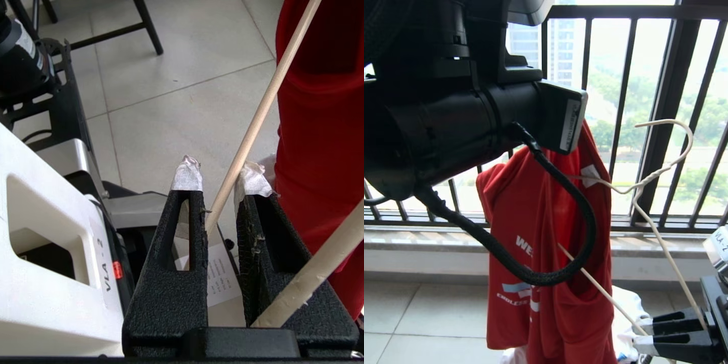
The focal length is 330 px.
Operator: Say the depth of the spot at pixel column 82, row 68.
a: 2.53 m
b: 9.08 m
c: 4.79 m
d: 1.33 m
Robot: d
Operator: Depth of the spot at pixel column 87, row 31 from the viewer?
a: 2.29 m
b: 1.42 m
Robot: b
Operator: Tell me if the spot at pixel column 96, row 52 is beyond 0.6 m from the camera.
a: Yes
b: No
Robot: a
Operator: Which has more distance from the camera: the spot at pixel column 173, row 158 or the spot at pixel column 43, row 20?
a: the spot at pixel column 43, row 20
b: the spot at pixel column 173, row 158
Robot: a
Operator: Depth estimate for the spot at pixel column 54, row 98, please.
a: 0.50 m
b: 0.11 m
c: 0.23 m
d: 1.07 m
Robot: a
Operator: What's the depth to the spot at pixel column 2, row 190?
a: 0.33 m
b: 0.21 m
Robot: b
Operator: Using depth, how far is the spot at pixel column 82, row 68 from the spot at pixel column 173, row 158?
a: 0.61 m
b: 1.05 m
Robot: a
